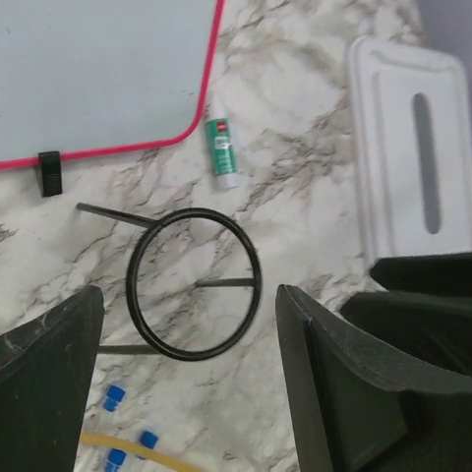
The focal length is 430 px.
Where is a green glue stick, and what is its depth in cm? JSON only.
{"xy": [221, 147], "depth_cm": 36.5}
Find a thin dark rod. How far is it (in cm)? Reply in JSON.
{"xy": [93, 208], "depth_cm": 32.3}
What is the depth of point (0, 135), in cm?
25.5
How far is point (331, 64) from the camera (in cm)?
46.0
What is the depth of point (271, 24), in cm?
42.2
